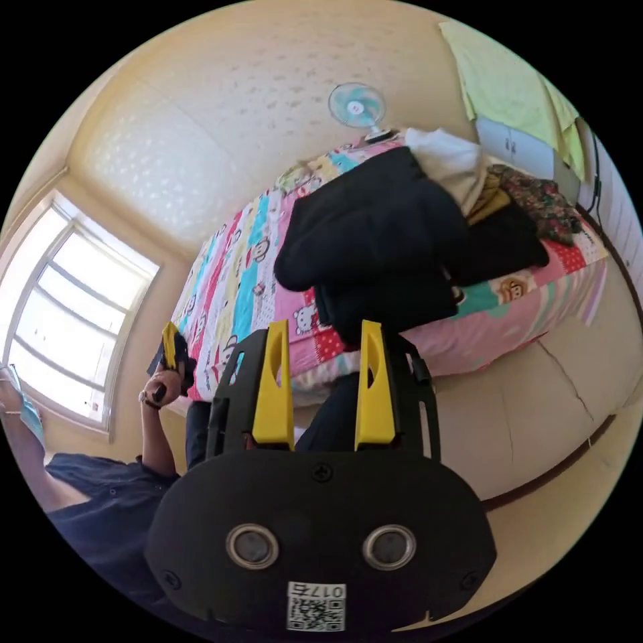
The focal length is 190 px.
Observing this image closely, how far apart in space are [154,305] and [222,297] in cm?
136.3

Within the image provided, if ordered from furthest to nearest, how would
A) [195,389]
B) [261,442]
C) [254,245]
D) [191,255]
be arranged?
[191,255] > [254,245] > [195,389] > [261,442]

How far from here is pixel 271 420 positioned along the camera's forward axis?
64 mm

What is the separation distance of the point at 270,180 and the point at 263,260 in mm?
1099

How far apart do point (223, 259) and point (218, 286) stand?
279 mm

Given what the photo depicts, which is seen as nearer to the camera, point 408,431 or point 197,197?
point 408,431

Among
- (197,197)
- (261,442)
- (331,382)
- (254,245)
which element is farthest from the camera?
(197,197)

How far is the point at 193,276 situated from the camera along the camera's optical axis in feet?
4.536

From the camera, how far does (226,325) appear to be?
71.3 centimetres

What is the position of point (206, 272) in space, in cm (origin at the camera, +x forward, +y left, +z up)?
(121.0, 85.5, 40.6)

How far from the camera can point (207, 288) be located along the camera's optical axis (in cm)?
103.7

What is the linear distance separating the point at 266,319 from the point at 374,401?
1.783ft

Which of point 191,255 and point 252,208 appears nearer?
point 252,208

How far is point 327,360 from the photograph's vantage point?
0.426 meters

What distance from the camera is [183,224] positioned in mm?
1487

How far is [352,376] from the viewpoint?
40.5 cm

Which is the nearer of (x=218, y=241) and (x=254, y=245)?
(x=254, y=245)

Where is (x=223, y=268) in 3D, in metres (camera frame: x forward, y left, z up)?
(1.018, 0.597, 0.356)

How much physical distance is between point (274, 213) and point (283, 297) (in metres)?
0.747

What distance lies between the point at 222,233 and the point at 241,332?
1.395m

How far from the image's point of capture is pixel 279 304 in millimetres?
577

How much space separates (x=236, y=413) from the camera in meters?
0.066

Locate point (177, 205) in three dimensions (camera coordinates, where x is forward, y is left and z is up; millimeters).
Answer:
(1293, 1439, 1215)
